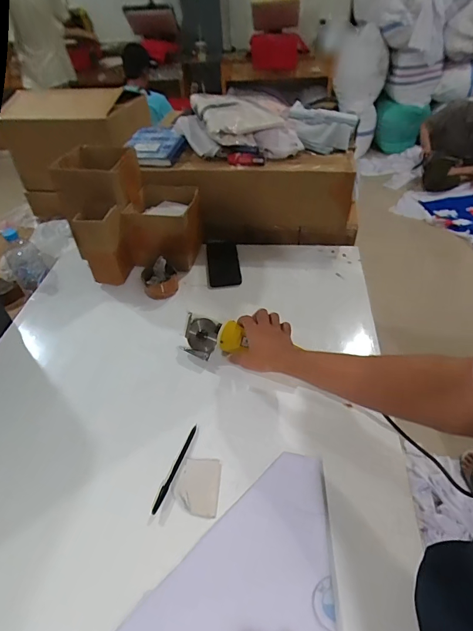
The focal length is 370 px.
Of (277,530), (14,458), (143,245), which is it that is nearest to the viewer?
(277,530)

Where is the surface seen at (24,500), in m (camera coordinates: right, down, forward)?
(-0.336, 0.294, 0.594)

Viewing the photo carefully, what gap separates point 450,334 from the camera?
1814 mm

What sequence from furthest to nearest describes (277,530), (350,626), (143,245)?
1. (143,245)
2. (277,530)
3. (350,626)

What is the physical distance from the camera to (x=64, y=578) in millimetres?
541

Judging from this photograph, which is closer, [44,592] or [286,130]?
[44,592]

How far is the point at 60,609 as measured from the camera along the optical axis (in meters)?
0.514

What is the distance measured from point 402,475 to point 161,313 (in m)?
0.557

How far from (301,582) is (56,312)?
2.384 feet

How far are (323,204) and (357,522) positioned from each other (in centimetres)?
70.8

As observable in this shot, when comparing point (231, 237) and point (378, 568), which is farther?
point (231, 237)

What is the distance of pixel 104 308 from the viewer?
871mm

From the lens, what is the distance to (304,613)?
17.53 inches

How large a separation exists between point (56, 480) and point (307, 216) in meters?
0.802

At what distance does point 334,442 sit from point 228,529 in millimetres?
207

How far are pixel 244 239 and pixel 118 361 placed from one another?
524 millimetres

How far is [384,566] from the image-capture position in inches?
18.33

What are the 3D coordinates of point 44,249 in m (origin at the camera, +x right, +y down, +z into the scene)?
(-0.663, -0.228, 1.293)

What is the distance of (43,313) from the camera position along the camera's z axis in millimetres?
873

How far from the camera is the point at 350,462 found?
573 mm

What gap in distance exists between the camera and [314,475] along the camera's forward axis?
1.849 feet

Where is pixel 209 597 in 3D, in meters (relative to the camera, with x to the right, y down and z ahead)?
(-0.033, 0.345, 0.460)
